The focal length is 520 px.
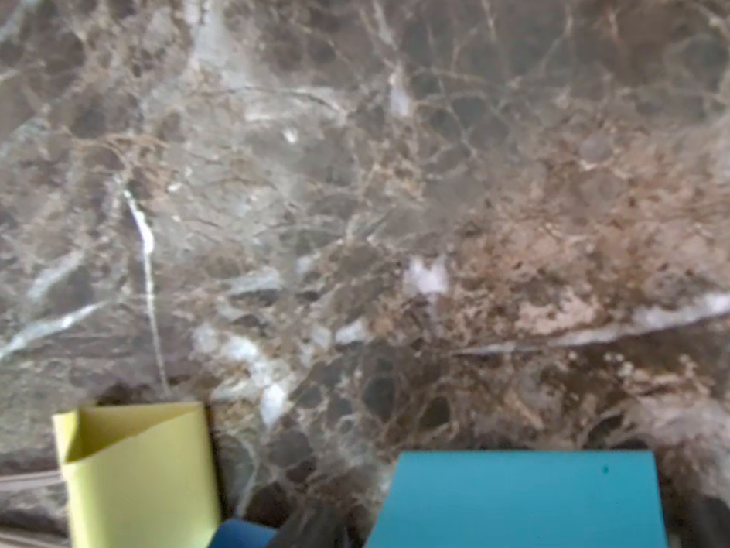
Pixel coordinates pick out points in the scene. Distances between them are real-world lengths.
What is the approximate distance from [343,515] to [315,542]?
0.095 feet

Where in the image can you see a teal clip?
[515, 528]

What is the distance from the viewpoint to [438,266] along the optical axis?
0.102 meters

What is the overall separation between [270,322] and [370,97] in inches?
1.92

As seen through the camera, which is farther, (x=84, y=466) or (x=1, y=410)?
(x=1, y=410)

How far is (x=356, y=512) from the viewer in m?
0.119

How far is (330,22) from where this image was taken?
0.103 metres

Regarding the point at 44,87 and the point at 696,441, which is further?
the point at 44,87

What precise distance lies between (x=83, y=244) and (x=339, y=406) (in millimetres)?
67

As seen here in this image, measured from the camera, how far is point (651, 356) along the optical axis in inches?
3.46

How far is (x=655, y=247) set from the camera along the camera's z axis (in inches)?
3.32

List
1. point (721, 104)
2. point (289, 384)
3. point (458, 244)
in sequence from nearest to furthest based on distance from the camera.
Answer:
point (721, 104)
point (458, 244)
point (289, 384)

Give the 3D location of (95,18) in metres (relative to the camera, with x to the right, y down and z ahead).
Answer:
(-0.053, -0.050, 0.124)

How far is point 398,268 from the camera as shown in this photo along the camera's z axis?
10.6cm

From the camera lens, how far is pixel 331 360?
0.115 m

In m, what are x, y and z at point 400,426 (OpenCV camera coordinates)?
(0.009, 0.029, 0.111)

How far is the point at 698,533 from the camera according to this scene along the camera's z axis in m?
0.080

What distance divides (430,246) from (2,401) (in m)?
0.112
